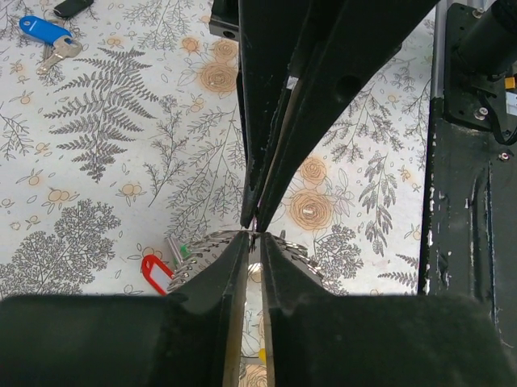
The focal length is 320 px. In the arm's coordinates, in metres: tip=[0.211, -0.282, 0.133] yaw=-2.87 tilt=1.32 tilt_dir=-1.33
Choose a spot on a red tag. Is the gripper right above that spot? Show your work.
Red tag: at (153, 271)
Going straight down, the gripper lands at: (252, 236)
Error right in the image ≈ -0.067 m
Error up in the image ≈ 0.007 m, after correcting for the viewing angle (in raw pixels, the point is below the landing spot)
Image right, in the arm's axes = (cos(yaw), sin(yaw)) = (cos(-2.87), sin(-2.87)) = (-0.963, -0.268)
Image up, in the arm's axes = (-sin(yaw), cos(yaw)) = (0.268, -0.963)
Move = error right × image right + error up × image up = -0.067 × (-0.963, -0.268) + 0.007 × (0.268, -0.963) = (0.066, 0.011) m
New position = tip + move = (0.211, -0.282) + (0.066, 0.011) = (0.277, -0.271) m
Length of the move = √(0.066² + 0.011²) = 0.067 m
Lined up (within 0.02 m)? 0.067 ≥ 0.02, so no
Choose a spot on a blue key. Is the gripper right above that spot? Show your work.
Blue key: at (42, 31)
Going straight down, the gripper lands at: (252, 236)
Error right in the image ≈ -0.208 m
Error up in the image ≈ 0.242 m
Image right, in the arm's axes = (cos(yaw), sin(yaw)) = (cos(-2.87), sin(-2.87)) = (-0.963, -0.268)
Image up, in the arm's axes = (-sin(yaw), cos(yaw)) = (0.268, -0.963)
Move = error right × image right + error up × image up = -0.208 × (-0.963, -0.268) + 0.242 × (0.268, -0.963) = (0.265, -0.177) m
New position = tip + move = (0.211, -0.282) + (0.265, -0.177) = (0.476, -0.459) m
Length of the move = √(0.265² + (-0.177)²) = 0.319 m
Lined up (within 0.02 m)? 0.319 ≥ 0.02, so no
